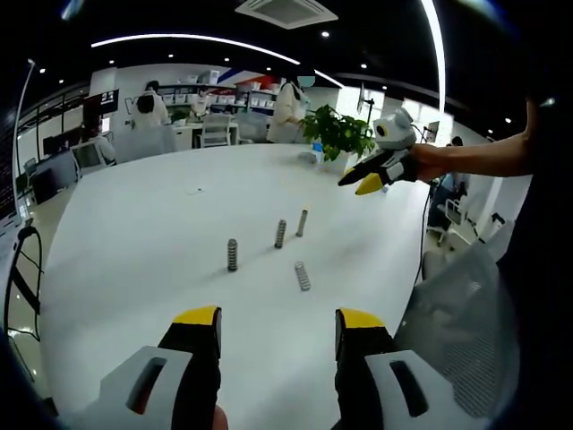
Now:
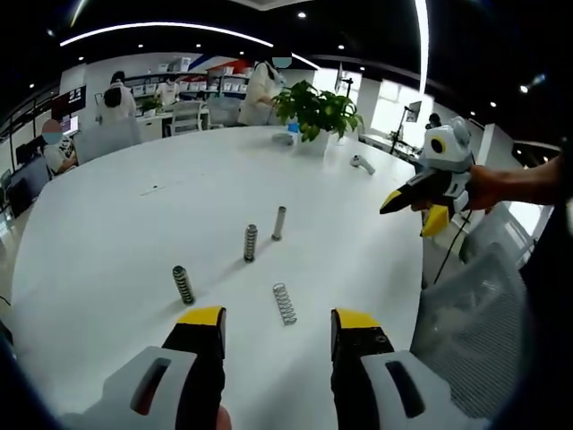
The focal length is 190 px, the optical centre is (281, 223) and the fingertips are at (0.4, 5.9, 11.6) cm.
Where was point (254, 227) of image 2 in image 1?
[284, 222]
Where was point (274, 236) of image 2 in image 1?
[297, 234]
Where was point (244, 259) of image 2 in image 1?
[274, 246]
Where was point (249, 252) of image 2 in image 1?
[279, 240]
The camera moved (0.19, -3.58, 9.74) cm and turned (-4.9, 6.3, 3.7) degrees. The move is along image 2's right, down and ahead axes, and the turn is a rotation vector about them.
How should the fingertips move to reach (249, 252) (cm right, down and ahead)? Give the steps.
Same point in image 1: (279, 240)
Lens distortion: small
With the camera's turn undone = (279, 240) rotated by (4.9, -6.3, -3.7) degrees = (259, 225)
Shift in y = 225 - 252 = -27 px
Pixels from centre = 225 - 223 = 2 px
Depth = (focal length * move down - pixels from centre * move ahead) / shift = (190 * (-3.58) - 2 * 9.74) / (-27) = (-680.2 - 19.48) / (-27) = -699.68 / (-27) = 25.9 cm
Right of the camera ≈ -4.5 cm
Down from the camera ≈ 4.1 cm
From the fingertips = (right, down, depth) - fingertips = (-4.5, 4.1, 25.9) - (0.4, 5.9, 11.6) = (-4.9, -1.8, 14.3) cm
Between the fingers? no
